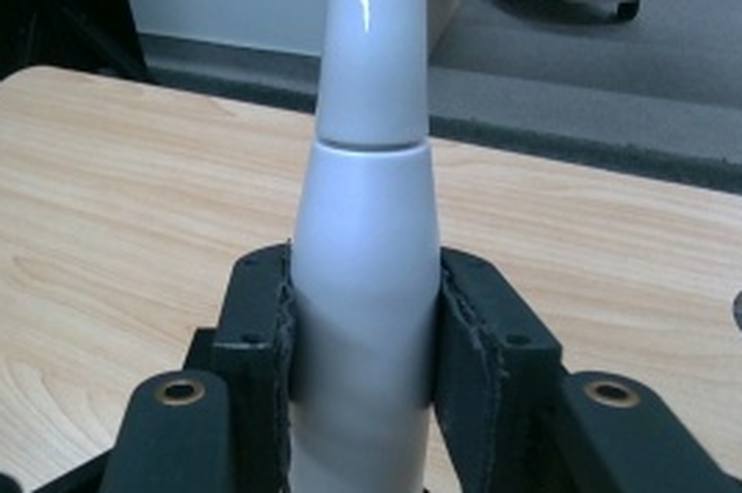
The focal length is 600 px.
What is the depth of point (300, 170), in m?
0.37
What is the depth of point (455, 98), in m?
1.34
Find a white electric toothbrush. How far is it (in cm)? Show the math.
Pixel: (366, 267)
Edge pixels: (292, 257), (438, 257)
Span in the image = 438 - 292 = 146 px
Real span ≈ 2.2 cm
Depth = focal length * real span / span in the image = 600 * 2.2 / 146 = 9.0 cm
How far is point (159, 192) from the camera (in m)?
0.37
